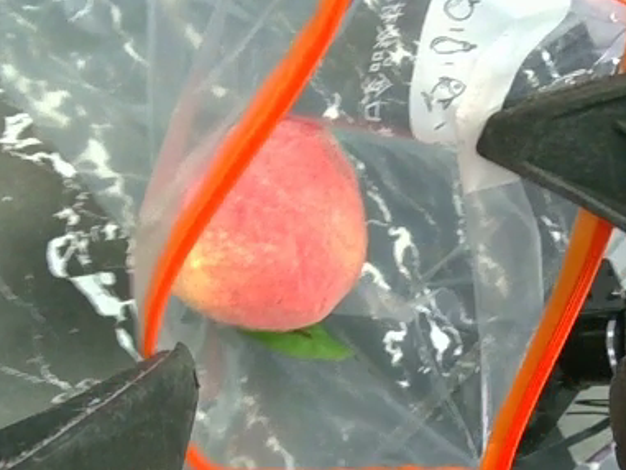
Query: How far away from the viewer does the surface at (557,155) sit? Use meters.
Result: Estimated at 0.183 meters.
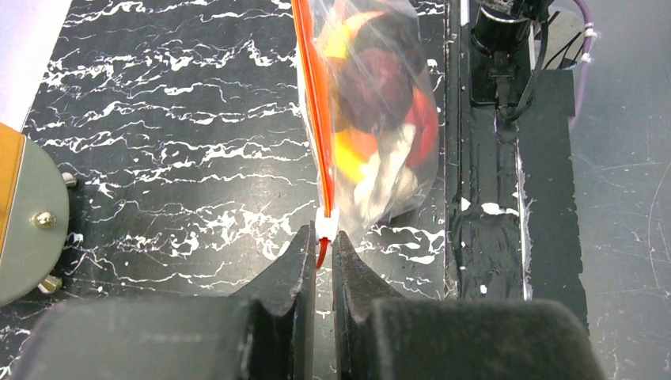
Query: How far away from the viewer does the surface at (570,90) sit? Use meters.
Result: Estimated at 0.398 meters.
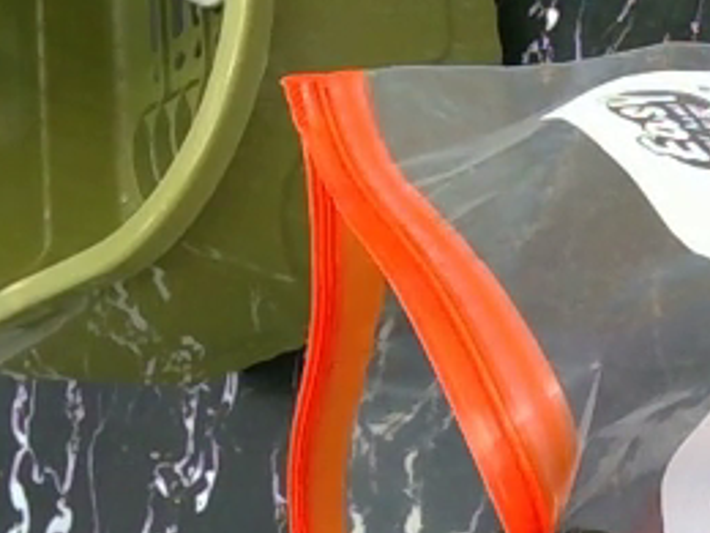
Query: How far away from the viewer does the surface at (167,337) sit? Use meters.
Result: Estimated at 0.454 meters.
